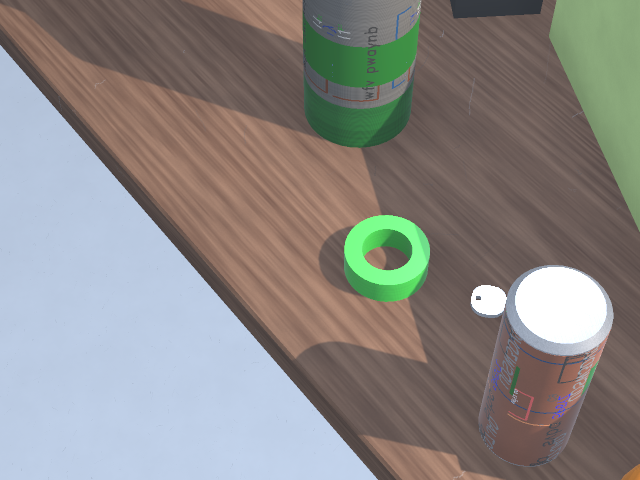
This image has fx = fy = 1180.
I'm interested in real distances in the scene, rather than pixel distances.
- Euclidean distance the spot at pixel <630, 45> to the spot at pixel <410, 71>: 0.142 m
- distance from camera to the spot at pixel <515, 83>: 0.854 m
- farther from camera (the can @ <543, 363> vs the spot at pixel <410, 71>): The spot at pixel <410, 71>
- the spot at pixel <515, 83> to the can @ <543, 363> dist: 0.324 m
- depth reading for the spot at pixel <543, 10>: 0.898 m
- camera depth of the spot at pixel <45, 277>: 1.713 m
- distance from camera to the spot at pixel <630, 45>: 0.739 m
